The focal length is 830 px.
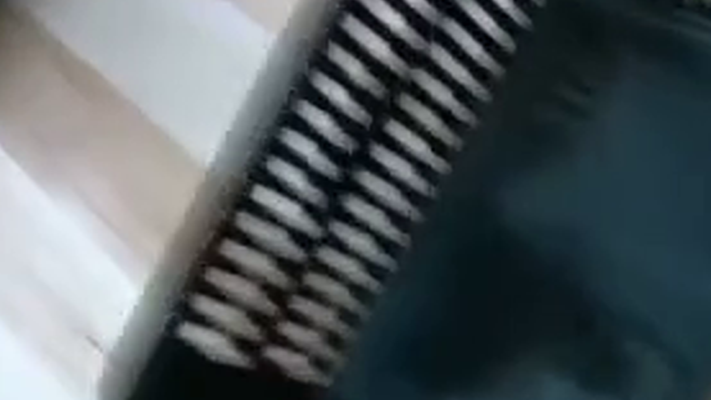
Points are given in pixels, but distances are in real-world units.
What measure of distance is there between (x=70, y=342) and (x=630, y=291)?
0.630ft

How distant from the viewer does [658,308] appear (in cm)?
17.8

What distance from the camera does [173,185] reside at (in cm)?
28.4

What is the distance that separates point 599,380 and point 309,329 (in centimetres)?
7.3

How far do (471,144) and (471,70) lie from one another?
0.019m

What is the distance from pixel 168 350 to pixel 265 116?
0.055 metres

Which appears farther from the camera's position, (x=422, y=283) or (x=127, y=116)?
(x=127, y=116)

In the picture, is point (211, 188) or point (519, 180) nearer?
point (519, 180)

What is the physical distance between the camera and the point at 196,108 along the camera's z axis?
0.288 meters

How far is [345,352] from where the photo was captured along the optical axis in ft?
0.725

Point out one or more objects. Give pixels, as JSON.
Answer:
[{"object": "black mesh basket", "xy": [540, 229]}]

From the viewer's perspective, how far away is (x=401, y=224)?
219 mm

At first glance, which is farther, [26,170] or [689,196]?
[26,170]

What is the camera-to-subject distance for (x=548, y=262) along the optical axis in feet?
0.648

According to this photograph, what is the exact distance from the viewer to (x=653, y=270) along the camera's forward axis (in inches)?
7.13

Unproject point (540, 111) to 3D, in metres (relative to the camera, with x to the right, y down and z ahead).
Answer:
(0.047, -0.023, 0.211)

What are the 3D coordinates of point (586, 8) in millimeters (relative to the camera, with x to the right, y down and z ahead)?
(58, -48, 210)

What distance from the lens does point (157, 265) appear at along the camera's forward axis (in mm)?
279
